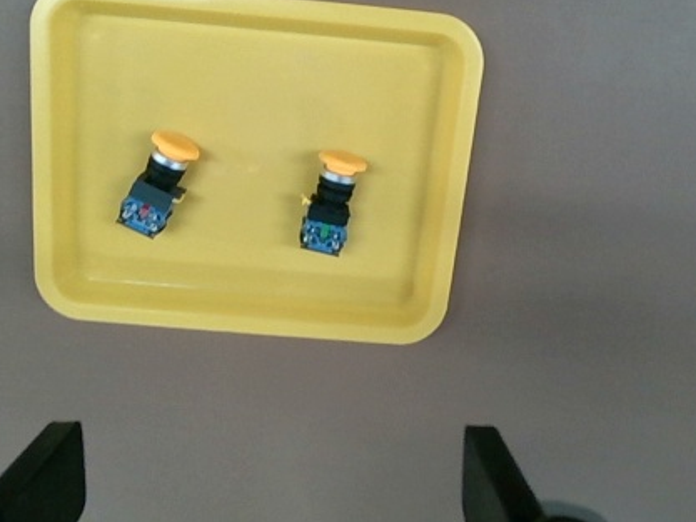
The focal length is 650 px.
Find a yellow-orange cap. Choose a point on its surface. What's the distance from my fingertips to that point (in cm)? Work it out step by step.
Where the fingertips would meet: at (282, 441), depth ≈ 16.4 cm
Yellow-orange cap: at (171, 144), depth ≈ 49.7 cm
Ahead = object depth - fingertip depth = 49.7 - 16.4 = 33.3 cm
Right of the fingertips ≈ -10.7 cm
Down from the fingertips ≈ -10.7 cm
Total distance = sqrt(ahead^2 + right^2 + down^2) = sqrt(33.3^2 + (-10.7)^2 + (-10.7)^2) = 36.6 cm
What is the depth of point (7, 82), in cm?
50.0
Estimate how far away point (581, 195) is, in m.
0.532
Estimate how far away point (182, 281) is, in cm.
54.5
